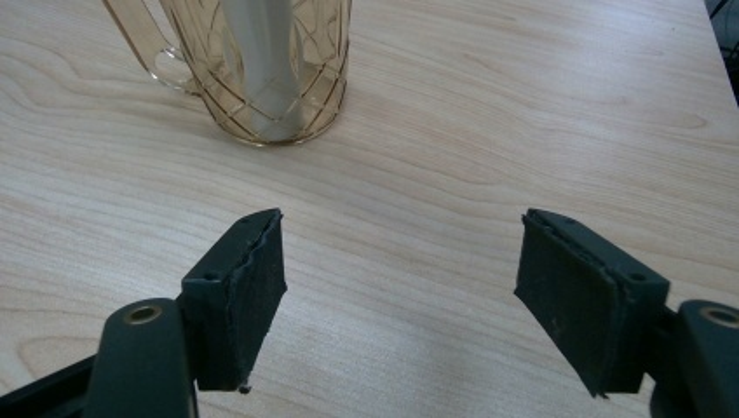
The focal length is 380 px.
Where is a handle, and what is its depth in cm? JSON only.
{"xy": [150, 46], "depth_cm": 17.8}
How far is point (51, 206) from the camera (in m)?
0.155
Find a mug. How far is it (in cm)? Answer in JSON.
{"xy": [262, 49], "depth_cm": 14.3}
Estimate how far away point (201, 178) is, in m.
0.167
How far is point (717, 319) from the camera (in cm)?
6.1
